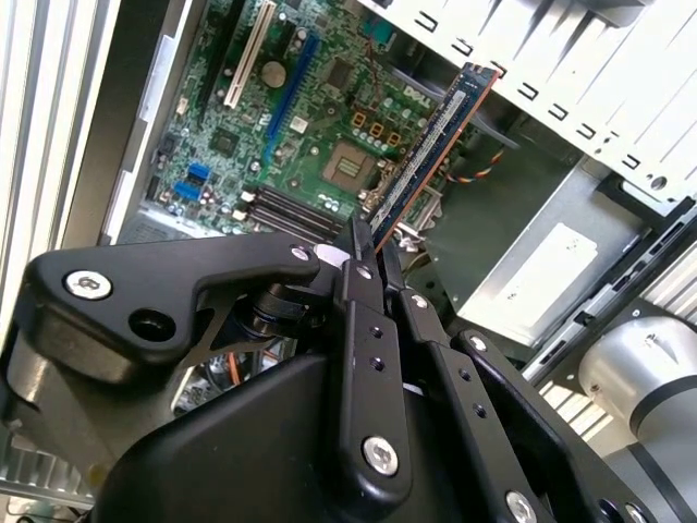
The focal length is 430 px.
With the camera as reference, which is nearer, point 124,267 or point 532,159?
point 124,267

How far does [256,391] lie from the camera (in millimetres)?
72

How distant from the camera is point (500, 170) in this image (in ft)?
1.11

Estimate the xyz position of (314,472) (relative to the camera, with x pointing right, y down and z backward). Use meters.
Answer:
(-0.005, 0.032, -0.064)

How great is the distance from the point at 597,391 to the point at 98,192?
0.60 m

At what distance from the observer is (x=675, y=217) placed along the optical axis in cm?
27.7

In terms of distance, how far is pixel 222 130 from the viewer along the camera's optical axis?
37.9cm

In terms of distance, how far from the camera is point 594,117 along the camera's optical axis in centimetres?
23.7

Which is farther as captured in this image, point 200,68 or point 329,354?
point 200,68

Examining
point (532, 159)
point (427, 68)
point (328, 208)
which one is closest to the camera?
point (427, 68)

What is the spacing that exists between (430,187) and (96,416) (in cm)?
36.5

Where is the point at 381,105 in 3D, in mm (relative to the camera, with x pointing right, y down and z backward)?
(30, -136, -377)

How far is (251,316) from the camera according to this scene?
0.10 meters

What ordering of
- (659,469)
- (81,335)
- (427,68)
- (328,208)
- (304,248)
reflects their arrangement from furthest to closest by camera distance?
(659,469), (328,208), (427,68), (304,248), (81,335)

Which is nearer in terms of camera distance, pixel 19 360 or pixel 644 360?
pixel 19 360

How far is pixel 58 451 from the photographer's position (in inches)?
2.73

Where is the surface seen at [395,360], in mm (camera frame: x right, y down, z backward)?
(10, 20, -87)

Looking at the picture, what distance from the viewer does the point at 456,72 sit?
0.772 feet

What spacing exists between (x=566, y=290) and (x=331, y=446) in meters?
0.30

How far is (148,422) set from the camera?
2.55 inches

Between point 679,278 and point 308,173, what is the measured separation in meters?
0.46

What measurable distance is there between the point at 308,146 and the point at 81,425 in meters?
0.35

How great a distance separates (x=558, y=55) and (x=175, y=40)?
0.32m
